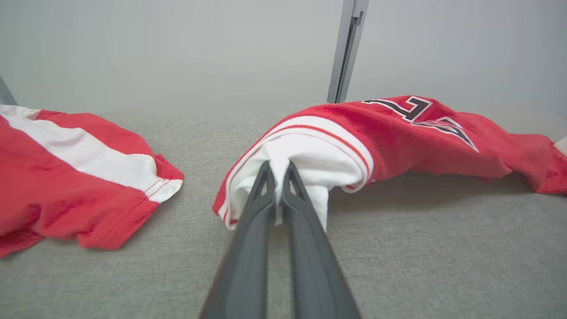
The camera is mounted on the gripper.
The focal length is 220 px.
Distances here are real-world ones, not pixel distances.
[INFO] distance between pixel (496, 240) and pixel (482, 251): 22 mm
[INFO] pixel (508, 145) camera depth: 222 mm
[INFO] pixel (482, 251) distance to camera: 168 mm
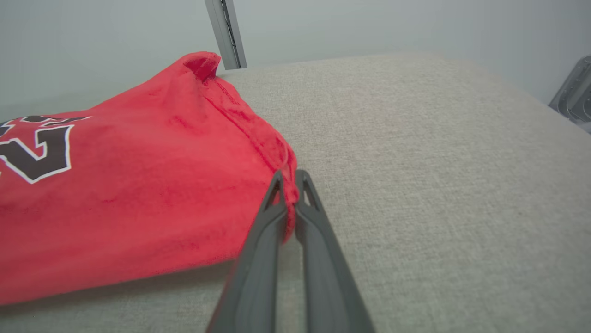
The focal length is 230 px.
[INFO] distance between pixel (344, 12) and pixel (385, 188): 544 mm
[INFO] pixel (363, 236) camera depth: 133 mm
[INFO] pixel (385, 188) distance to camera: 154 mm
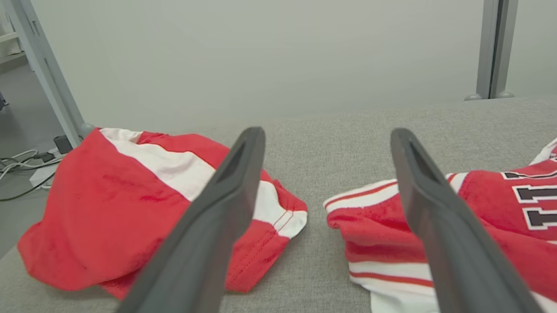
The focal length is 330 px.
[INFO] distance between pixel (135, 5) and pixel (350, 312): 741 mm
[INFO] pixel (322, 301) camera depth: 218 mm
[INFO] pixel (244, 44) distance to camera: 716 mm
